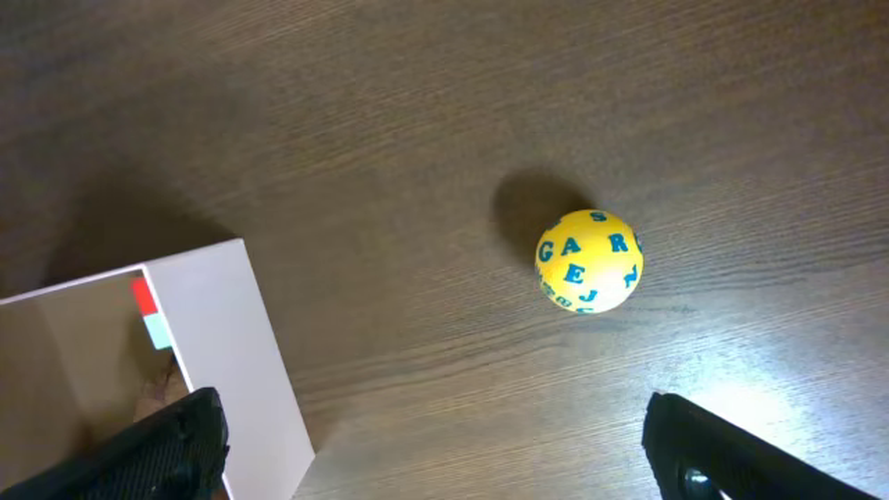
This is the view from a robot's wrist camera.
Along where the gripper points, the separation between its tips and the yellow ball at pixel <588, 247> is 0.168 m.
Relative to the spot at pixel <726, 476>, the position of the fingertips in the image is higher.
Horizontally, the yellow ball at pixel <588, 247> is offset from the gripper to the right.
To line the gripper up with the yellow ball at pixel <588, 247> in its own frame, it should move 0.085 m right and 0.038 m down.
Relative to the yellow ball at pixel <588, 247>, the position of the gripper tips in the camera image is lower.
